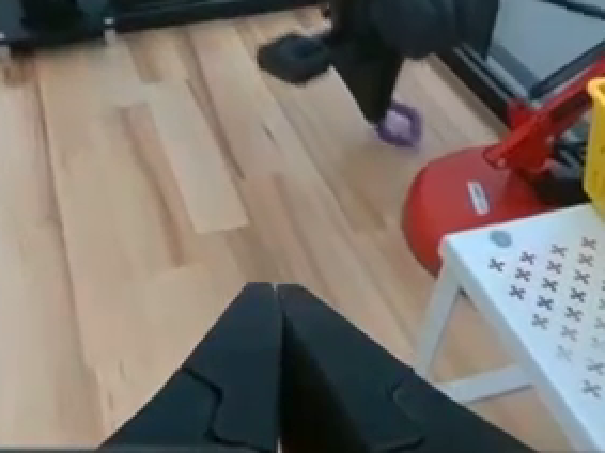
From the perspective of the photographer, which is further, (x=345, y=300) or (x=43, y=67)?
(x=43, y=67)

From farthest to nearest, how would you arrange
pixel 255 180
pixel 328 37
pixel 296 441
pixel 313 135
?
pixel 313 135
pixel 255 180
pixel 328 37
pixel 296 441

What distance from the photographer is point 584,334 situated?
29.0 centimetres

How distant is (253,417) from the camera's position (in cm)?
6.5

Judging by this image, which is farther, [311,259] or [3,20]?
[3,20]

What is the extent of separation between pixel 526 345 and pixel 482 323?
18.5cm

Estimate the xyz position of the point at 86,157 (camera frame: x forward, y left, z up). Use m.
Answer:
(0.557, 0.180, 0.058)

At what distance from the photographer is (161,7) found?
0.714 meters

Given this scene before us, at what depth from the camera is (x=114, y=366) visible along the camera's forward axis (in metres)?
0.419

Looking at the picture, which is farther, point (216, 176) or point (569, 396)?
point (216, 176)

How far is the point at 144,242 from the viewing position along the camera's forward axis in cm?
49.4

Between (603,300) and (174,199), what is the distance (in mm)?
320

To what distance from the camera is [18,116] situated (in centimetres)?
58.9

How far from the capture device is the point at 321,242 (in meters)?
0.508

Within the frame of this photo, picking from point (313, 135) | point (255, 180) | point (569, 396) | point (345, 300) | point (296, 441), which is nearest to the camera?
point (296, 441)

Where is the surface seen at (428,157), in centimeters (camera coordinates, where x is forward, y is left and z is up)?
(58.8, -10.2, 5.8)

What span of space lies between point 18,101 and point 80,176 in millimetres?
128

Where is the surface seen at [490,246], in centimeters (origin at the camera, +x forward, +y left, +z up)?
(32.1, -8.2, -0.9)

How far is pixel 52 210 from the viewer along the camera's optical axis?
0.509 meters

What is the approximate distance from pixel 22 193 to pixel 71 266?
0.303ft

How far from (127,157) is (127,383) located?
217 mm

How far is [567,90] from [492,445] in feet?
1.454

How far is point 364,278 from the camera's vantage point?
486 millimetres
